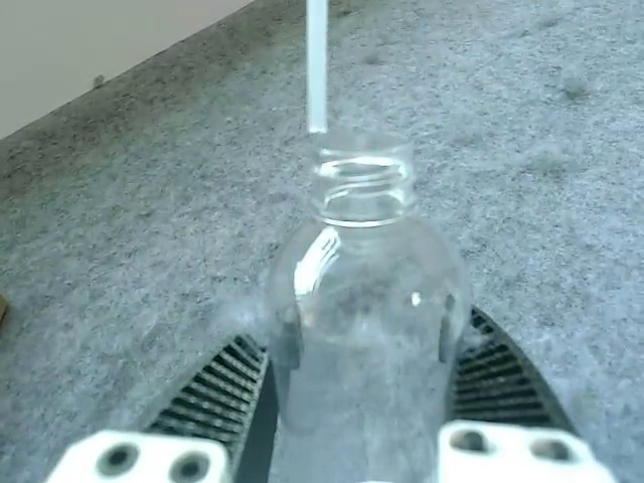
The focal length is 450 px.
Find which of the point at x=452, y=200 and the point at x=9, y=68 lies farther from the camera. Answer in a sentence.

It would be the point at x=9, y=68.

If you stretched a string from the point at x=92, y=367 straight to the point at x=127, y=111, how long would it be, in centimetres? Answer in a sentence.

My estimate is 24.9 centimeters.

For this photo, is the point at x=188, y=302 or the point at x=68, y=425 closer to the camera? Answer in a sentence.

It's the point at x=68, y=425.

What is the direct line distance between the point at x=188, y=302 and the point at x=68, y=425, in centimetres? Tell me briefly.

roughly 7.7 centimeters

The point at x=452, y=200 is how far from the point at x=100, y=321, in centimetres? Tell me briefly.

Somewhere around 20.9 centimeters.

